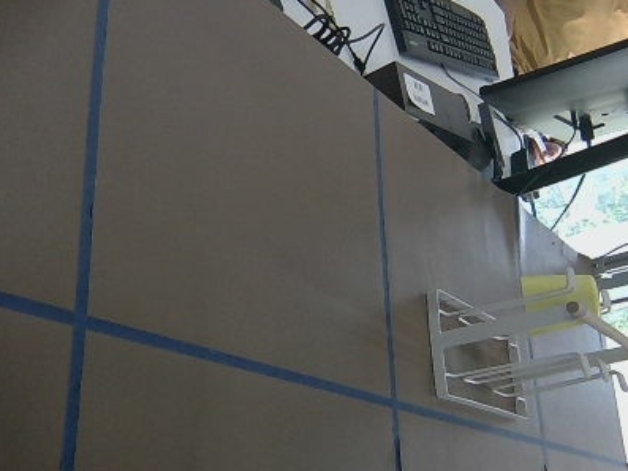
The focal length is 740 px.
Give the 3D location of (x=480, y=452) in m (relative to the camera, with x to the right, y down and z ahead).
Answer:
(0.204, 0.267, 0.898)

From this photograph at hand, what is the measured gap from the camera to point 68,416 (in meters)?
0.452

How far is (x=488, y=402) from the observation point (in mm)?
952

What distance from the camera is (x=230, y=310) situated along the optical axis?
603 millimetres

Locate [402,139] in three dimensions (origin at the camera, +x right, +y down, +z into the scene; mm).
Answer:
(112, -121, 960)

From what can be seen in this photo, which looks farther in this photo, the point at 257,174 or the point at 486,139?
the point at 486,139

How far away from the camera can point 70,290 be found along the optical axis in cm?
48.1

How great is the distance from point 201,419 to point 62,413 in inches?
4.79

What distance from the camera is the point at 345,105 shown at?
86.6 centimetres

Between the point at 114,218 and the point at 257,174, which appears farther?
the point at 257,174

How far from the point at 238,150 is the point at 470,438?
464mm

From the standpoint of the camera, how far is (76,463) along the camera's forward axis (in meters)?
0.446

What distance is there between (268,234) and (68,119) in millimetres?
217

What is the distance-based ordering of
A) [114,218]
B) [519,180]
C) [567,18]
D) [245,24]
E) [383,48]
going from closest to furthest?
1. [114,218]
2. [245,24]
3. [383,48]
4. [519,180]
5. [567,18]

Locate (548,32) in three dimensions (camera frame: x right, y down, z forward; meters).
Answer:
(0.703, -0.609, 2.313)

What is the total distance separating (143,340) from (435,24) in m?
1.066

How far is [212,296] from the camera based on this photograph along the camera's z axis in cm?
59.1

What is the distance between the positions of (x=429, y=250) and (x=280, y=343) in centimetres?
34.8

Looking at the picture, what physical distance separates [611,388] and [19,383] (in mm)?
1240

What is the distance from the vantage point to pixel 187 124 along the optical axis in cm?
62.6

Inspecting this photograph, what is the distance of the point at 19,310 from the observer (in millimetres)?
446

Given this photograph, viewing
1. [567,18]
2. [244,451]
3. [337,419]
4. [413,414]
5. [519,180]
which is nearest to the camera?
[244,451]

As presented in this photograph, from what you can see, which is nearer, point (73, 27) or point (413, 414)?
point (73, 27)
